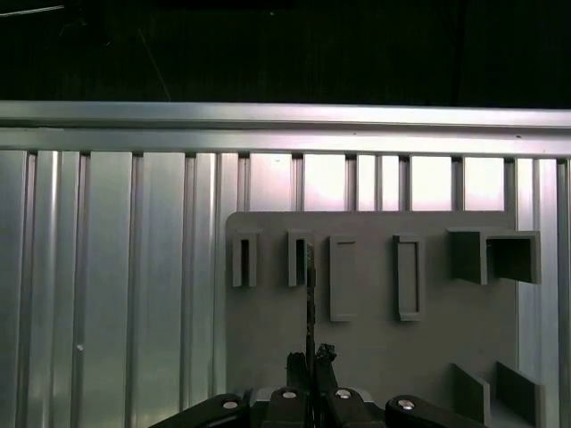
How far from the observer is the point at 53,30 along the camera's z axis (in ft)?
3.476

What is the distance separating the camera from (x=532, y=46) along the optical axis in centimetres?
108.1

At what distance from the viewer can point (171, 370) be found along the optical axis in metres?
0.256

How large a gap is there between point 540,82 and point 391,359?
1.205m

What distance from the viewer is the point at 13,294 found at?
0.256m

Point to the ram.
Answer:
(310,284)

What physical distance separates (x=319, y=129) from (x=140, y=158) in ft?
0.446

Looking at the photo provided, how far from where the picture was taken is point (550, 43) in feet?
3.558

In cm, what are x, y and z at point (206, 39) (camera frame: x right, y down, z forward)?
(-23.5, -54.2, 106.1)

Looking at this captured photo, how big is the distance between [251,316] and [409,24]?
1.131m

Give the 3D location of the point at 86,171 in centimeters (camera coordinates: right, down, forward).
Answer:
(-14.8, -3.5, 26.2)

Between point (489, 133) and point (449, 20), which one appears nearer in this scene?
point (489, 133)

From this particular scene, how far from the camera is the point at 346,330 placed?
251mm

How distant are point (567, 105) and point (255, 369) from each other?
1289 mm

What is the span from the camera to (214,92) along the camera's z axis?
1053 millimetres

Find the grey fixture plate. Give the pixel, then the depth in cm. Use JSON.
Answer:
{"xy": [374, 357], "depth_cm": 25.1}

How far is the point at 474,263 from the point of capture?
224mm

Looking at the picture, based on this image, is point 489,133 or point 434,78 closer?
point 489,133
